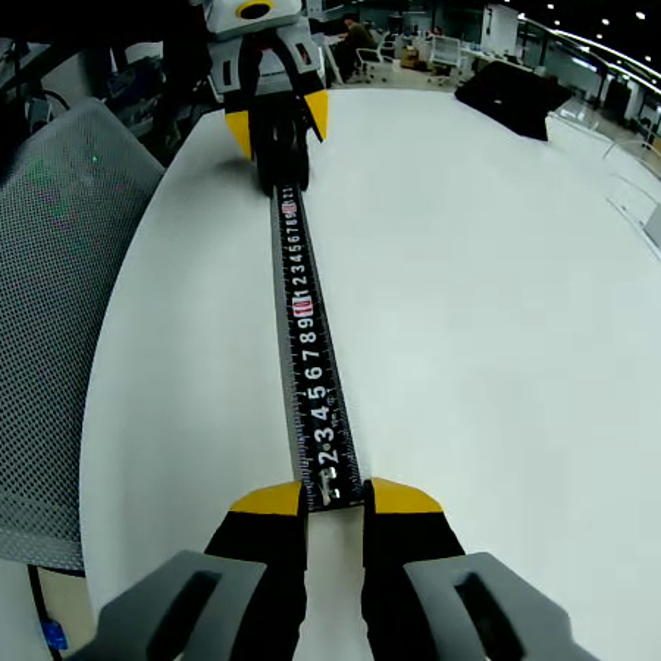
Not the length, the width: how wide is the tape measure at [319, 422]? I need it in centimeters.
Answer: 2.6 cm.
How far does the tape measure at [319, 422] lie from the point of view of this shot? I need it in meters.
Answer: 0.133 m.
